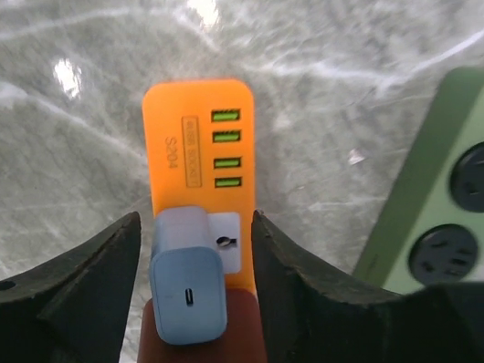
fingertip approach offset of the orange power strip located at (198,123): 3.8 cm
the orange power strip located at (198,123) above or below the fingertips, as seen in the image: above
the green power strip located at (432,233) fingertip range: 12.3 cm
